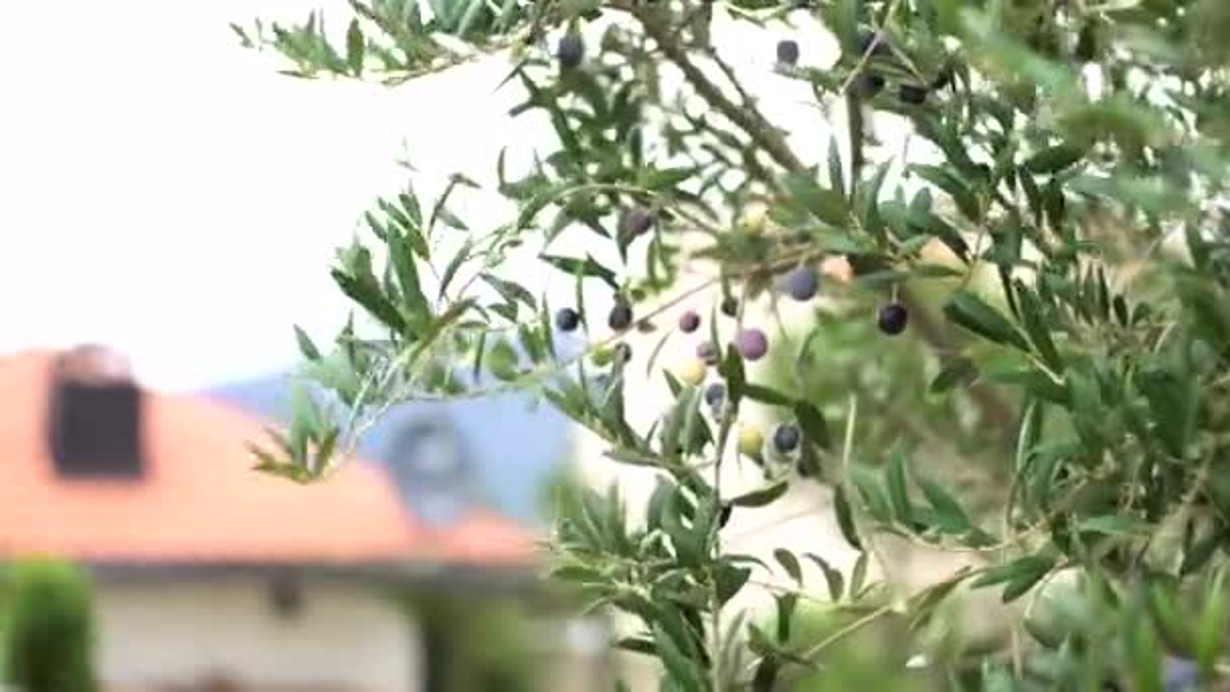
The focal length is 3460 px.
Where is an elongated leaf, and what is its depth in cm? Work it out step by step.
Position in the image: (1036, 326)
Edge pixels: (1018, 280), (1057, 369)
Apparent size = sqrt((1057 - 1018)^2 + (369 - 280)^2) = 97 px
Physical size ≈ 5.2 cm
Distance from the camera = focal length * physical size / apparent size = 3460 * 5.2 / 97 = 185.5 cm
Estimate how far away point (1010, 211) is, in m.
1.90
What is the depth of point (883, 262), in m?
1.91
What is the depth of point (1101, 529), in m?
1.84
